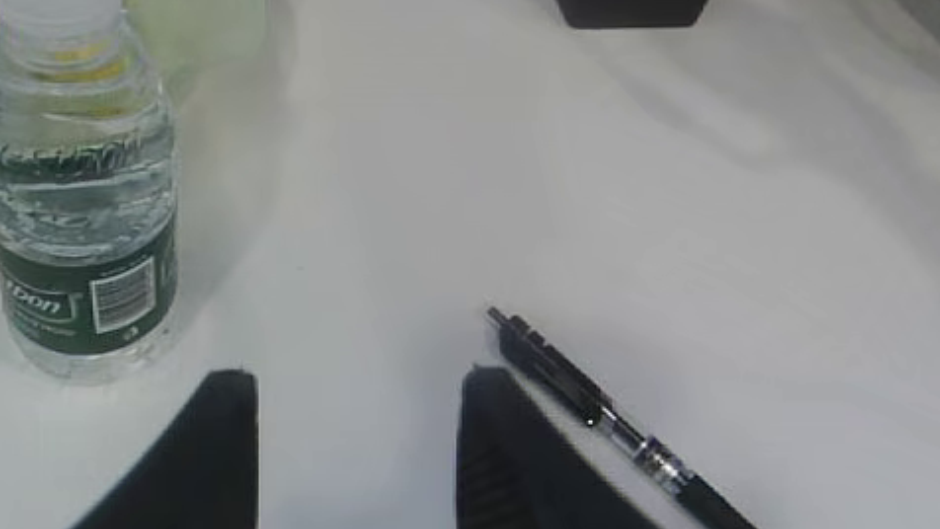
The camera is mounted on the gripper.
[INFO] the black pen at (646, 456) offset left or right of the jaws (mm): 107 right
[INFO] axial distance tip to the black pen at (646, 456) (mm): 195
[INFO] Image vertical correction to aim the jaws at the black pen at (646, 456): down
